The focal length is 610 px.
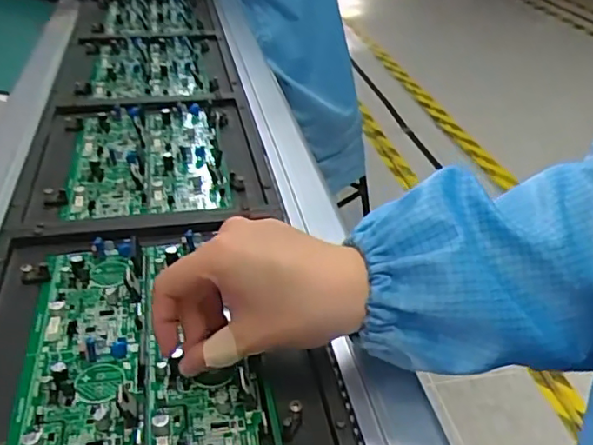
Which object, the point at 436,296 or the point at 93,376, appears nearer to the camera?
the point at 436,296

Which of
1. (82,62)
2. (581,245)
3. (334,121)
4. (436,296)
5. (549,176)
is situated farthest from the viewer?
(334,121)

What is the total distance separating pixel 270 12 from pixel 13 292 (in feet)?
3.232

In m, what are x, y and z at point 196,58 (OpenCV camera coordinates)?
(-0.142, -0.234, 0.865)

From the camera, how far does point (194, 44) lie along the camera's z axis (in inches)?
35.61

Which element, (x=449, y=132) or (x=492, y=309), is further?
(x=449, y=132)

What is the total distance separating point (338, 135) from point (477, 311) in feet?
3.957

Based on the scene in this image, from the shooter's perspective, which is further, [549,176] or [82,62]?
[82,62]

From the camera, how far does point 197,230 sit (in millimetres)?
508

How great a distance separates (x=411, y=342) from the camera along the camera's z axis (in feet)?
1.119

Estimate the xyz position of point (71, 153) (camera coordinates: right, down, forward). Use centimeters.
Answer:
(-23.6, -7.3, 63.6)

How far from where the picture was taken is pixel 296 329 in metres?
0.341

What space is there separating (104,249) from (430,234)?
272 mm

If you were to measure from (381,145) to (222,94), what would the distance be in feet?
5.428

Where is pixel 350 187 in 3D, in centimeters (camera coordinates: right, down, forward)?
(15.3, -9.9, 170.5)

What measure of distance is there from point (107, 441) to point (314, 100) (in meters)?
1.148

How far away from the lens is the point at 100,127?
667 mm

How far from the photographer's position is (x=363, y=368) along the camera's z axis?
1.302 ft

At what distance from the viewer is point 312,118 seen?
140.9 centimetres

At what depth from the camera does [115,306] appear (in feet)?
1.425

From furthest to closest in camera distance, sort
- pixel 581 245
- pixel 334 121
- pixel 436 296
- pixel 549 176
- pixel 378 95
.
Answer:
pixel 378 95 > pixel 334 121 > pixel 549 176 > pixel 581 245 > pixel 436 296

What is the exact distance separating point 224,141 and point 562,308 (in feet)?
1.283

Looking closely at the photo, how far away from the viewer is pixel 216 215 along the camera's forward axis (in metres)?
0.531
